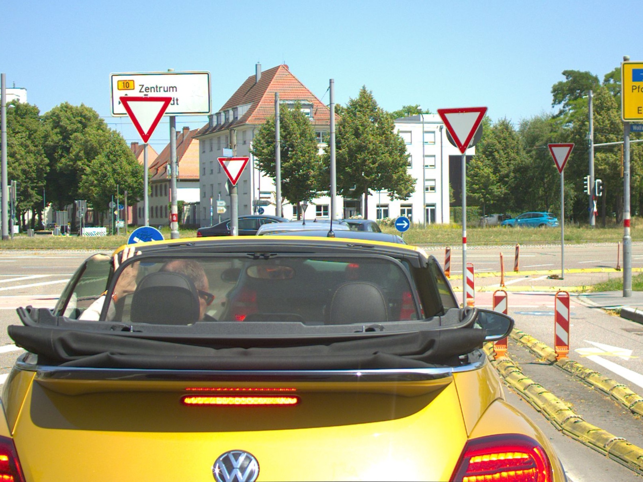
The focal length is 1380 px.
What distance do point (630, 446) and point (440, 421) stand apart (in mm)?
5761

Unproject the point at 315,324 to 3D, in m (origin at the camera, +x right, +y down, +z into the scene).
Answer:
(-0.02, 0.28, 4.65)

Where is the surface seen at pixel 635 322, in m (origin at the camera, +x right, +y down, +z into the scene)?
(4.70, 1.21, 20.58)

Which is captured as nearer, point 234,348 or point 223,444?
point 223,444

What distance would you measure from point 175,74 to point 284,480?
74.3 ft

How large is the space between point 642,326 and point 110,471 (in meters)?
17.3

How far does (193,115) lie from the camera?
25.6m

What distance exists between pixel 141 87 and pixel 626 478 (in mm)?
18514

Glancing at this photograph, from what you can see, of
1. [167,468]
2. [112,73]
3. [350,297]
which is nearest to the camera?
[167,468]

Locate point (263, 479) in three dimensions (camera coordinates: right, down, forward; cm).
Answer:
(-14, 57, 334)

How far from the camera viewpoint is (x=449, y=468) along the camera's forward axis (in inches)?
134

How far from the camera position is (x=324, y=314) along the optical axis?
4.65 meters

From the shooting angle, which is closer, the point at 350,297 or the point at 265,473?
the point at 265,473

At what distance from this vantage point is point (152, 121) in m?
21.4

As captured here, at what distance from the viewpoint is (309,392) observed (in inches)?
141

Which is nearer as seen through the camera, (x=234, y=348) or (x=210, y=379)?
(x=210, y=379)

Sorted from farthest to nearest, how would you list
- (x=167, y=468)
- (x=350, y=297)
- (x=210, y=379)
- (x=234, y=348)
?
(x=350, y=297) → (x=234, y=348) → (x=210, y=379) → (x=167, y=468)

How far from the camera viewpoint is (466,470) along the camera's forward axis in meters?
3.43

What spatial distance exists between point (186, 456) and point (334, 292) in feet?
4.62

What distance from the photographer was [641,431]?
9968 millimetres

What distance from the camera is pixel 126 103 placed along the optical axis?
25.3 metres

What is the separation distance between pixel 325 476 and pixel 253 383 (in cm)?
39

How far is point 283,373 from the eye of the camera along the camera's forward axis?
12.1 ft
